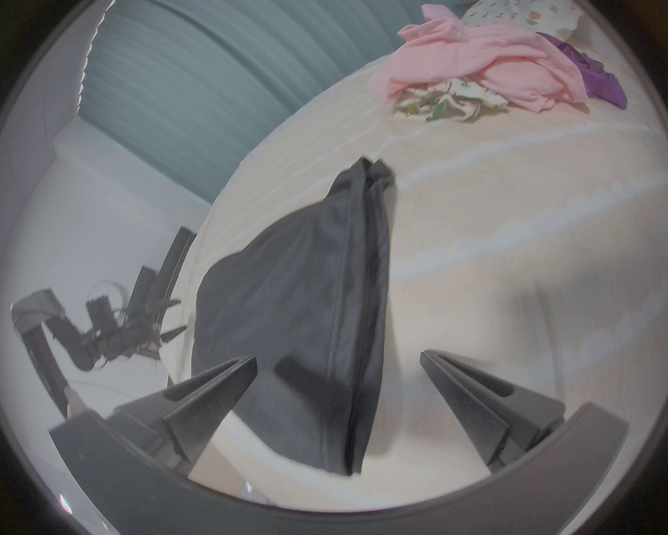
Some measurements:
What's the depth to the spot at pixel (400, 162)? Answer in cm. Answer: roughly 15.7 cm
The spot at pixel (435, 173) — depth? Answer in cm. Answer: roughly 12.7 cm
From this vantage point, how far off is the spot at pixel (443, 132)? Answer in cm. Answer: roughly 13.8 cm
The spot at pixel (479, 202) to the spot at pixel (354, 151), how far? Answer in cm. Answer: roughly 18.2 cm
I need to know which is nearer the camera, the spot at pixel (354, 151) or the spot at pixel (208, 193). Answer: the spot at pixel (354, 151)
